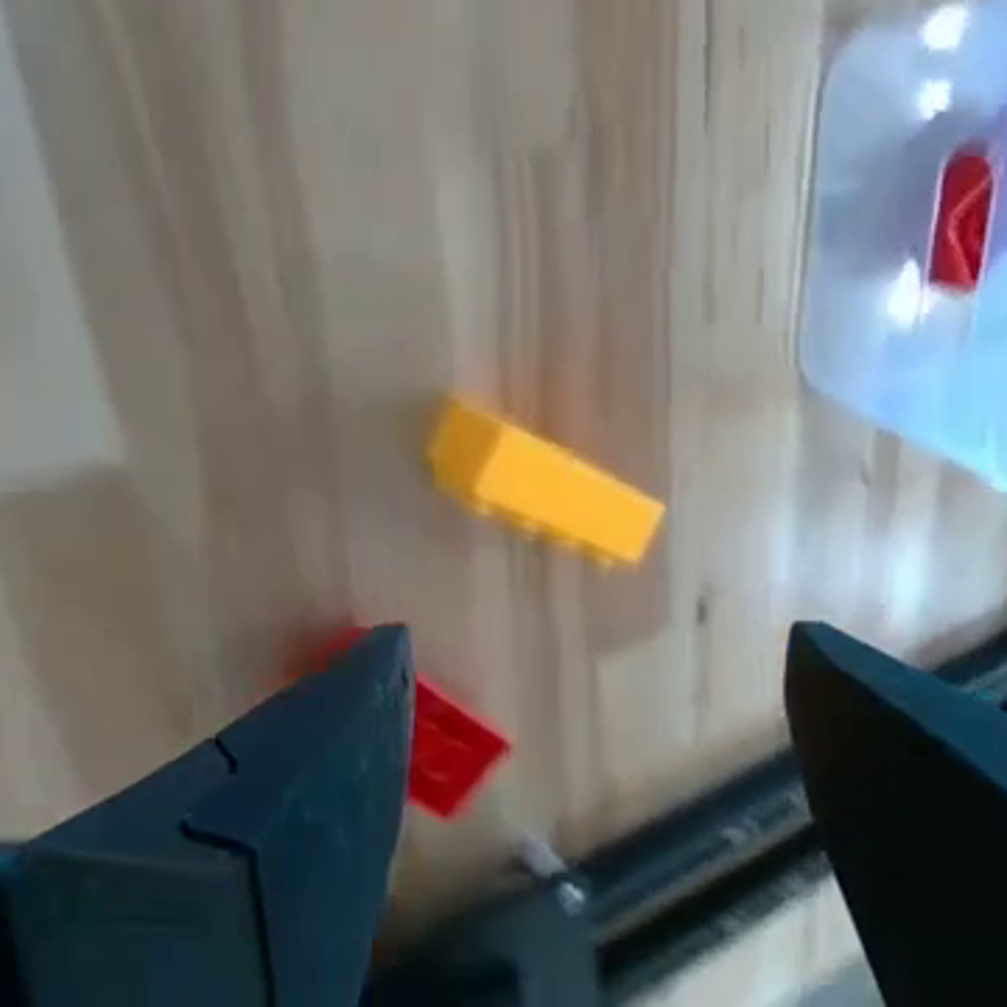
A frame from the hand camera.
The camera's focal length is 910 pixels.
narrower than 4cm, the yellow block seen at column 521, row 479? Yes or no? yes
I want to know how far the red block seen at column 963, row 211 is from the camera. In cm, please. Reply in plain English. Depth: 33.0cm.
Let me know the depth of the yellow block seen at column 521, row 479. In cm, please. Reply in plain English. Approximately 24.6cm.
